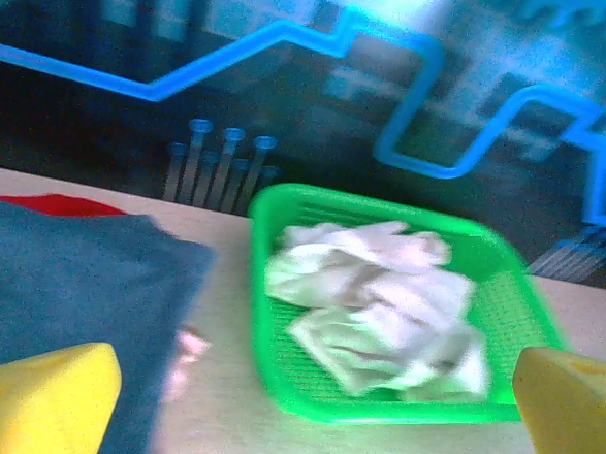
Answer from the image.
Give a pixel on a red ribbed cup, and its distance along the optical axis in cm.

I can't spot any red ribbed cup.

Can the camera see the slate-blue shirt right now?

Yep.

